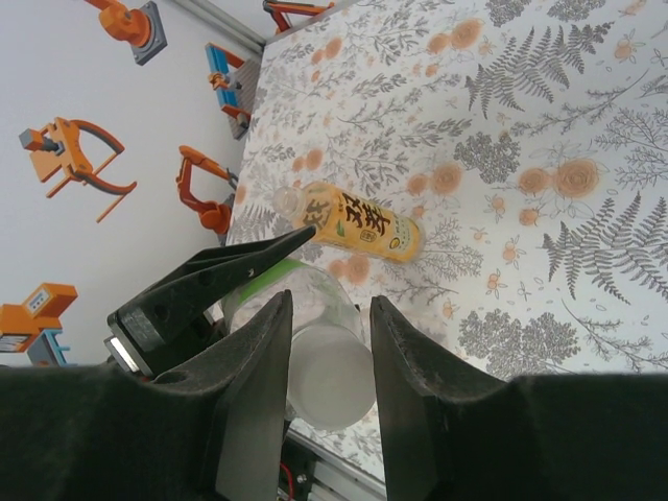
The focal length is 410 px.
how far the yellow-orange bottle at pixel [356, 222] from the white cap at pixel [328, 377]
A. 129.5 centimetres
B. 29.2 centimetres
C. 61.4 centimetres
B. 29.2 centimetres
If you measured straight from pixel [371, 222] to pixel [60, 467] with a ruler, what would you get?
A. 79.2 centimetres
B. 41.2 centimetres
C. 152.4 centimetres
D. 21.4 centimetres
B. 41.2 centimetres
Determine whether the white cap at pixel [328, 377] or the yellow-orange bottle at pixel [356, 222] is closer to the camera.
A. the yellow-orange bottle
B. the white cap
B. the white cap
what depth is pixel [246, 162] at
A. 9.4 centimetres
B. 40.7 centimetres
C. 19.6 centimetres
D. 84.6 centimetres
D. 84.6 centimetres
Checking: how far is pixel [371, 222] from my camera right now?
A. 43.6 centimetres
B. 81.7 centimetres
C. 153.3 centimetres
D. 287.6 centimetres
A. 43.6 centimetres
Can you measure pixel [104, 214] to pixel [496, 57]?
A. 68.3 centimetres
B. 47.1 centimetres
A. 68.3 centimetres
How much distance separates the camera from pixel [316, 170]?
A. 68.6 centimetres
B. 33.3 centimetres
A. 68.6 centimetres
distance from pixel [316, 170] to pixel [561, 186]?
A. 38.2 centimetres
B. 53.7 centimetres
A. 38.2 centimetres
